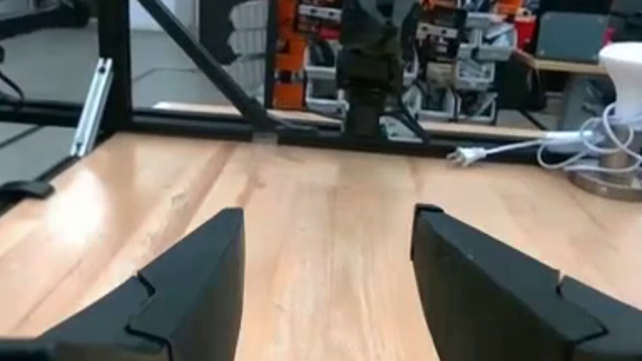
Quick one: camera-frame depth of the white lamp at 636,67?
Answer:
631 millimetres.
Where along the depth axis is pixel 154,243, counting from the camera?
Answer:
485 millimetres.
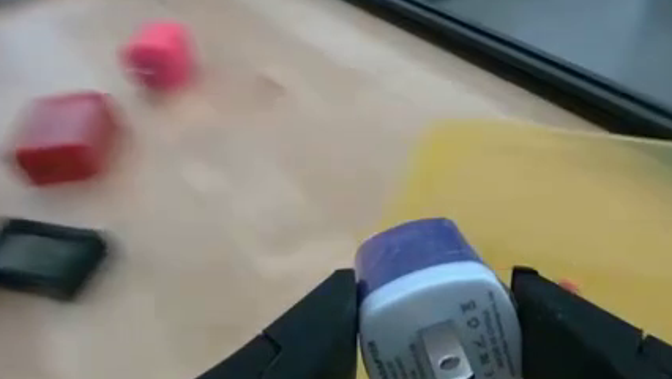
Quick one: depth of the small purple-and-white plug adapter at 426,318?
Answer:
90 millimetres.
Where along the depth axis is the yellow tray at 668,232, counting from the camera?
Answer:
195 millimetres.
